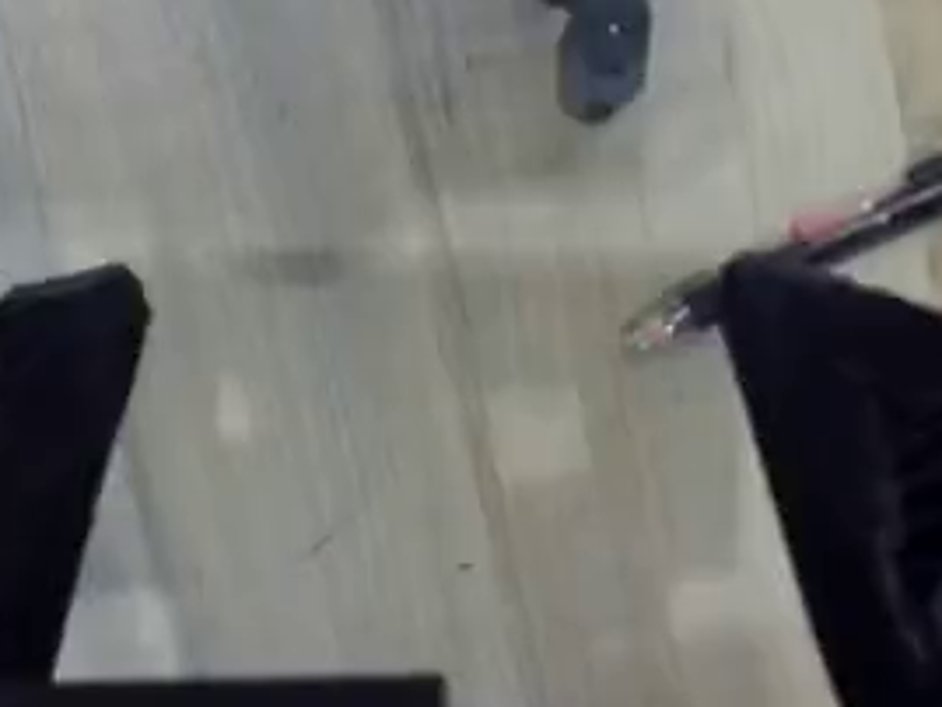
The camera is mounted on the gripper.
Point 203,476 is 0.0 centimetres above the tabletop.
